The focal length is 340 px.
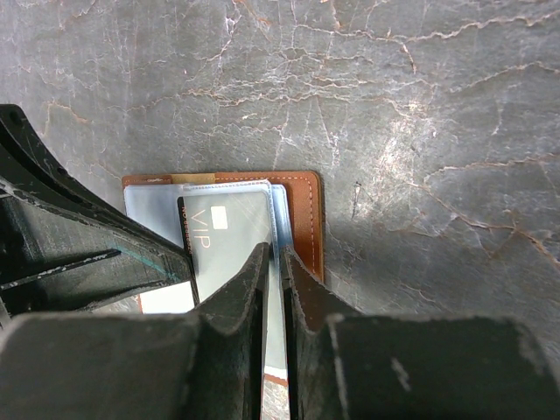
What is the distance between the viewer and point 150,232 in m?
0.178

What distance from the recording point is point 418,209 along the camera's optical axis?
0.117 metres

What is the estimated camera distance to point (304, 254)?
147mm

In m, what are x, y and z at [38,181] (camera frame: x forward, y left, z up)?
(0.152, 0.108, 0.013)

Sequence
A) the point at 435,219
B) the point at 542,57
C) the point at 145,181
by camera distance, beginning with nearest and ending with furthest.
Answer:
the point at 542,57, the point at 435,219, the point at 145,181

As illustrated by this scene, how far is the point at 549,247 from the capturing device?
0.315 feet

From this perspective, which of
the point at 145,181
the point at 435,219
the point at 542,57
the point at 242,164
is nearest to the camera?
the point at 542,57

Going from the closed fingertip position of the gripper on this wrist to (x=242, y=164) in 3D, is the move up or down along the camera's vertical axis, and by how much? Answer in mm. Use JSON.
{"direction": "up", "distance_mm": 40}

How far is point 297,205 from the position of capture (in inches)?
5.71

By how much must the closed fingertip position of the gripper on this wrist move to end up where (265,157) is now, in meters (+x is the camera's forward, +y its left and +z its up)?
(0.007, 0.004, 0.042)

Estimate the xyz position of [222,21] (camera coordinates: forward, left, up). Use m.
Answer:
(0.159, 0.026, 0.089)

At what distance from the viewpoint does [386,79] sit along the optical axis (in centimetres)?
11.6

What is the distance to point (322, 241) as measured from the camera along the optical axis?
144 mm

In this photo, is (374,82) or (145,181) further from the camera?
(145,181)

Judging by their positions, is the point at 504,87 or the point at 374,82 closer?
the point at 504,87

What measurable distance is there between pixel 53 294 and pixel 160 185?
0.079 meters

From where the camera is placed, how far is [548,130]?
0.301ft

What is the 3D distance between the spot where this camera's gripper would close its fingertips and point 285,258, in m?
0.027

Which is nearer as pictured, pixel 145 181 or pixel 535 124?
pixel 535 124

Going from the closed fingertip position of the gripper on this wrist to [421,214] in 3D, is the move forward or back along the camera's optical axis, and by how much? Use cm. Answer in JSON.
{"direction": "back", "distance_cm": 3.3}

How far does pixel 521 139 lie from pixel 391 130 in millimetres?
38

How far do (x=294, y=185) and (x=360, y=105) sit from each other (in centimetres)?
4.2

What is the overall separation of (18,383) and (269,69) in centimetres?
14.1

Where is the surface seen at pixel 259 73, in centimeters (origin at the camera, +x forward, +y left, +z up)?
(15.0, 0.8, 6.0)

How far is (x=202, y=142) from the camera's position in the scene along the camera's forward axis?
7.18 inches

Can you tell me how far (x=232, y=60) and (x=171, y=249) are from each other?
0.314 ft

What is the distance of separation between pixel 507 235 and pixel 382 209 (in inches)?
1.56
